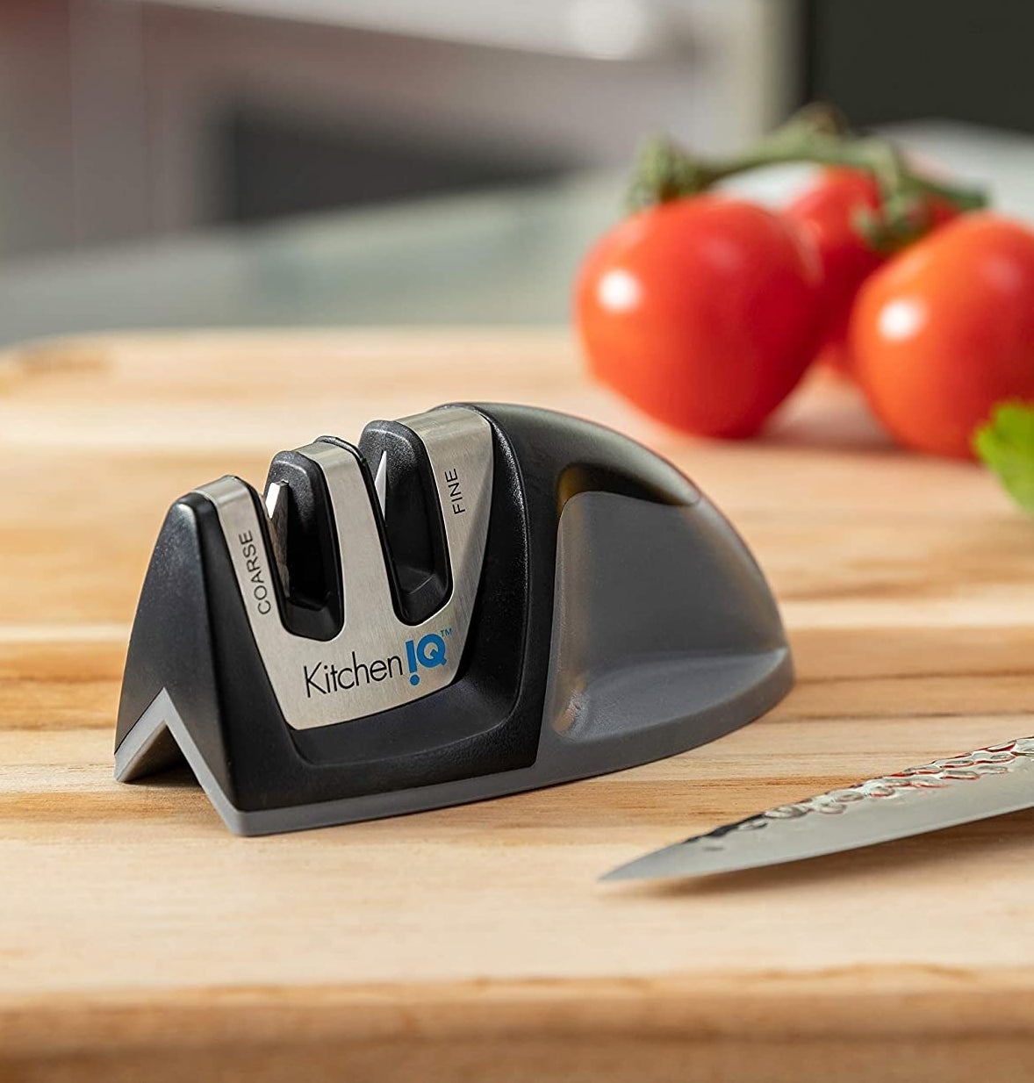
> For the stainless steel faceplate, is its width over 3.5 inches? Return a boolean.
False
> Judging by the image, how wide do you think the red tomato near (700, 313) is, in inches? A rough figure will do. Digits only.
2
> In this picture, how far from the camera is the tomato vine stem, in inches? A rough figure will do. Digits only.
23
